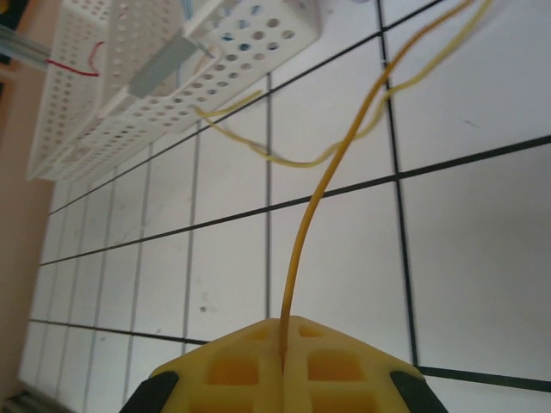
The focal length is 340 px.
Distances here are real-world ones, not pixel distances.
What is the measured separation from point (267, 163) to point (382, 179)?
0.100 m

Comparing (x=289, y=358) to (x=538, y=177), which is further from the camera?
(x=538, y=177)

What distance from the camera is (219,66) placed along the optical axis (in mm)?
272

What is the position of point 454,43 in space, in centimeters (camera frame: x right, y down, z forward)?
(9.7, -9.1, 18.4)

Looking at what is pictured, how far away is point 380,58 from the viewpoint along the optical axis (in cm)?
21.3

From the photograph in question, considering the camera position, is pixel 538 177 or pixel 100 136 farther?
pixel 100 136

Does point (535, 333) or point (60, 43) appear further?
point (60, 43)

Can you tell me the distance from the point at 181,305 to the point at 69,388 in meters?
0.272

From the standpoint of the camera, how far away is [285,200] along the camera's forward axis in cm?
24.6

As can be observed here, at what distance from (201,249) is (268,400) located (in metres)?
0.255

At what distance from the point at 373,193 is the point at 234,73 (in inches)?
6.43

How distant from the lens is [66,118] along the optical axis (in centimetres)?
53.9

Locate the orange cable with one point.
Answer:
(318, 193)

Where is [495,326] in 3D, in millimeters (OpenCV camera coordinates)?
(96, 51, 146)

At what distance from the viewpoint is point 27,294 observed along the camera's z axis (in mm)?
675

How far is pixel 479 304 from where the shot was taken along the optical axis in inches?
5.98

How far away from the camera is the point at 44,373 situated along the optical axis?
51.4 cm

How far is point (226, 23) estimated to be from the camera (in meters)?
0.223
